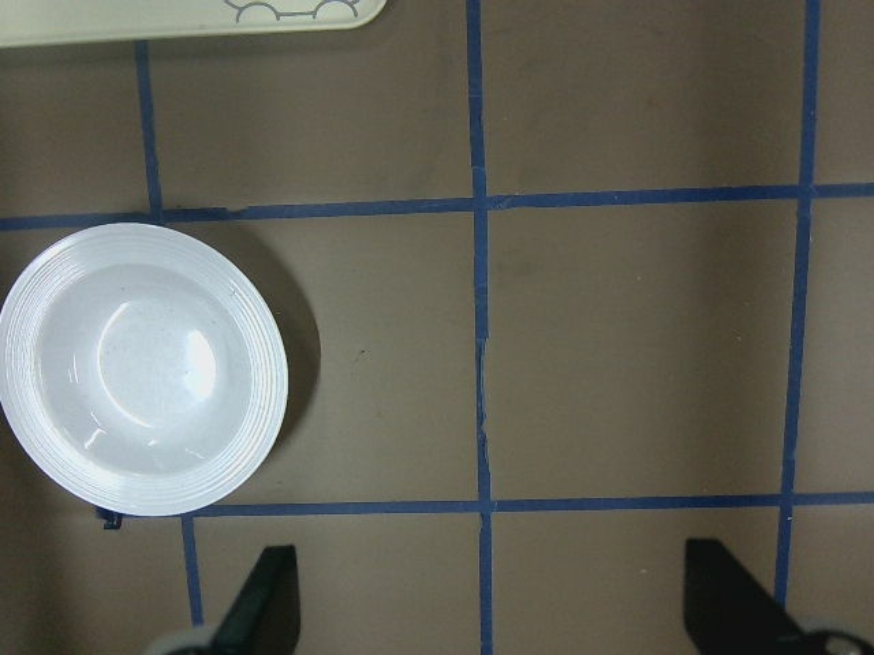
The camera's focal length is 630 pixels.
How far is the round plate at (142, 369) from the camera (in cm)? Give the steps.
Real size: about 22.1 cm
Edge pixels: (144, 225), (144, 516)
Apparent size = 516 - 225 = 291 px
Distance from the camera = focal length * real size / apparent size = 630 * 22.1 / 291 = 47.8 cm
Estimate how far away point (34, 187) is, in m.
0.480
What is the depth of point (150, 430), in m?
0.496
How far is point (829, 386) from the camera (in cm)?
48.4
